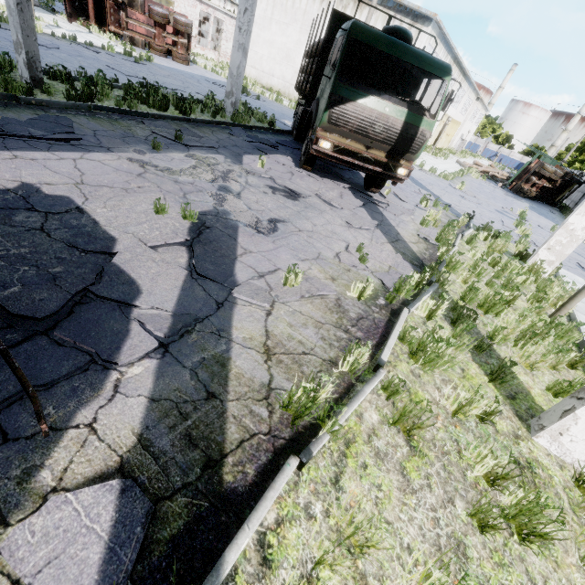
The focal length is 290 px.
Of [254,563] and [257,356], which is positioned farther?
[257,356]

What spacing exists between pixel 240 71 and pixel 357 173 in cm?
623

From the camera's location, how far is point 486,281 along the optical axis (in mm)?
6582

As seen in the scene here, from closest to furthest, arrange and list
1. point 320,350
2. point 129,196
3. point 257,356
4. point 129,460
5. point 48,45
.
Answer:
point 129,460 → point 257,356 → point 320,350 → point 129,196 → point 48,45

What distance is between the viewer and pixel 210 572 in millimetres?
1613

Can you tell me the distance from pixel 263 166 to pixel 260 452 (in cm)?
750

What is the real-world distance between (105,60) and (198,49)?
27687 millimetres

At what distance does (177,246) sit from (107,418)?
2.52 meters

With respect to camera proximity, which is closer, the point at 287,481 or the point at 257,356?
the point at 287,481

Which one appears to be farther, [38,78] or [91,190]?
[38,78]

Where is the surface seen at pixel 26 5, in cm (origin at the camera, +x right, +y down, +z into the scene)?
(-603, -648, 662)

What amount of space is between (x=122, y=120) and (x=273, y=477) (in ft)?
30.1

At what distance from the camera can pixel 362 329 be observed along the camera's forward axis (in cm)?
397

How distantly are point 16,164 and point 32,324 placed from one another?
11.6 ft

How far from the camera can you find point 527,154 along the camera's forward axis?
7794 cm

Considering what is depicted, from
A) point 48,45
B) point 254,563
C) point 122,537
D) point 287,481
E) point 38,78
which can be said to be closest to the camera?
point 122,537

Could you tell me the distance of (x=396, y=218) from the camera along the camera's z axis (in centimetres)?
860

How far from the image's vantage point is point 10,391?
2078 millimetres

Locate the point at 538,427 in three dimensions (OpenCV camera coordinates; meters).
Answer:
(2.85, 1.56, 3.39)

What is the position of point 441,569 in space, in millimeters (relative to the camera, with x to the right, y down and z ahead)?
(1071, 1981, 2096)

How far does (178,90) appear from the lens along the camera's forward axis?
13.5 meters

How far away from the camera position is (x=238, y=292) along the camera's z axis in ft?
11.8

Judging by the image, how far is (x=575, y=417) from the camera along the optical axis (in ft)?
10.0
